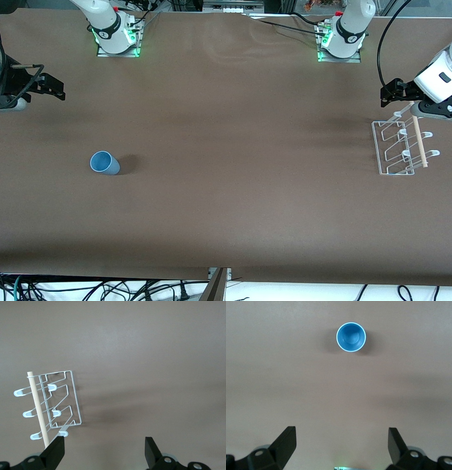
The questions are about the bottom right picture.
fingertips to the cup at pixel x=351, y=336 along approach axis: 0.38 metres.
